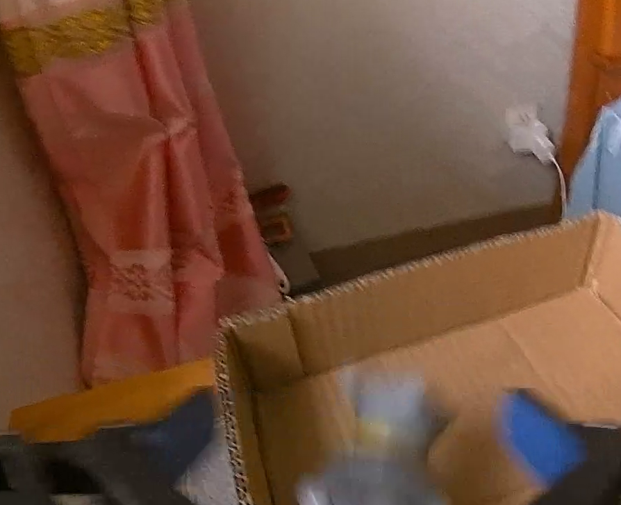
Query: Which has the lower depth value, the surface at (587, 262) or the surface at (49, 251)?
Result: surface at (587, 262)
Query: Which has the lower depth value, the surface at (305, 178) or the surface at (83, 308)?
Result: surface at (83, 308)
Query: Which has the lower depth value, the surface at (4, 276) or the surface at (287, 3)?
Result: surface at (4, 276)
